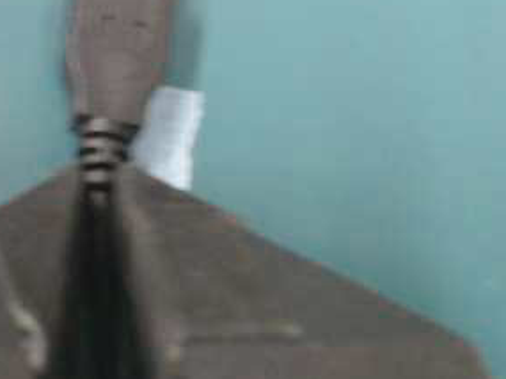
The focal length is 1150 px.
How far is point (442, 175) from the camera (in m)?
0.156
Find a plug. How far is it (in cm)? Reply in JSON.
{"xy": [121, 15], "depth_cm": 16.5}
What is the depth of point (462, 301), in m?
0.149
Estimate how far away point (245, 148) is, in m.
0.154
